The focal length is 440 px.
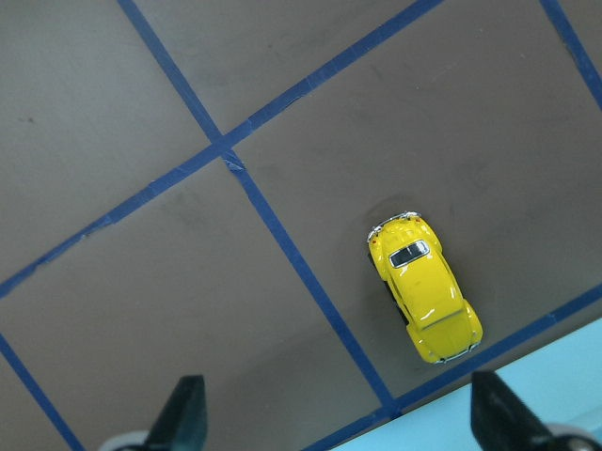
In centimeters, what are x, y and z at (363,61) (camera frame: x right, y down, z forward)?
(4.2, -11.4, 30.4)

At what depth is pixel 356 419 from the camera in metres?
0.344

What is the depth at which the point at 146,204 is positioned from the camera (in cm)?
33.1

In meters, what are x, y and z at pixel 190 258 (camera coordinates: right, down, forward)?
(-0.086, 0.025, 0.334)

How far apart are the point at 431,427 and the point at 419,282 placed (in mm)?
105

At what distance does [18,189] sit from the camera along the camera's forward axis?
336mm

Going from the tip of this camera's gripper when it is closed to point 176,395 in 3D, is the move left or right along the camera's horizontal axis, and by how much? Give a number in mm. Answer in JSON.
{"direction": "left", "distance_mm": 50}

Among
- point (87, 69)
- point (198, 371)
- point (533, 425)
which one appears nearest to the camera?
point (533, 425)

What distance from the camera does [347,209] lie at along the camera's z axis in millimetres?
321

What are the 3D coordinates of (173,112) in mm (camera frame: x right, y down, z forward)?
(-94, -83, 319)

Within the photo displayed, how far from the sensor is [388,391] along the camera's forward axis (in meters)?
0.339

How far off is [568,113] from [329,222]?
0.592 feet

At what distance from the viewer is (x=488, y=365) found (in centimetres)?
33.0

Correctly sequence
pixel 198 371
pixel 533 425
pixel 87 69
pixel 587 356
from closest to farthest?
pixel 533 425
pixel 587 356
pixel 87 69
pixel 198 371

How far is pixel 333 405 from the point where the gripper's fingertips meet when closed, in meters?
0.202

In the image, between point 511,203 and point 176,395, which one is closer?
point 176,395

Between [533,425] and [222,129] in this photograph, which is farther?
[222,129]

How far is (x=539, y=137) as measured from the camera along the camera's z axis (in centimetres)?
30.3

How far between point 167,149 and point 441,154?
198mm

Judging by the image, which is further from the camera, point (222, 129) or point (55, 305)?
point (55, 305)

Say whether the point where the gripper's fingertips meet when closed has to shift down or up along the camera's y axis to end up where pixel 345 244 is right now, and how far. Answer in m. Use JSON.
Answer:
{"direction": "up", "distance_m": 0.043}

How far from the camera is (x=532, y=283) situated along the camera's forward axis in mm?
319

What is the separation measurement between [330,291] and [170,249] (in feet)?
0.414

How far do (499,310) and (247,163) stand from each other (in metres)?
0.215

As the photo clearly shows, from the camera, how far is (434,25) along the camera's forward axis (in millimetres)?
297

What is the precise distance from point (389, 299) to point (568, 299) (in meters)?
0.129

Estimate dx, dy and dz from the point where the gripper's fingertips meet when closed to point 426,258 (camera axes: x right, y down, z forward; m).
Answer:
(0.069, -0.036, 0.125)
